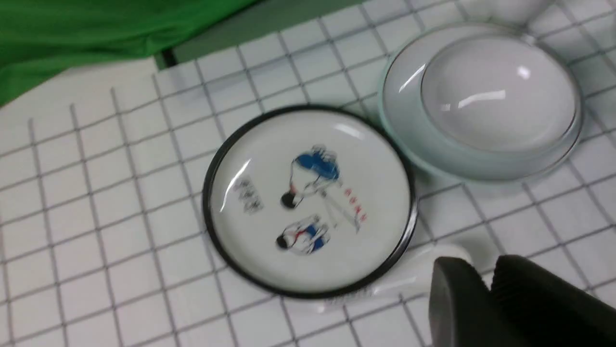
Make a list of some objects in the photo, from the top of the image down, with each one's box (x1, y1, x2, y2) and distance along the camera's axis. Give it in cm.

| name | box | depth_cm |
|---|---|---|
| green cloth | [0, 0, 257, 106] | 44.8 |
| white bowl | [378, 23, 583, 183] | 41.2 |
| white bowl | [421, 35, 577, 155] | 40.9 |
| white plate with black rim | [203, 106, 470, 299] | 39.6 |

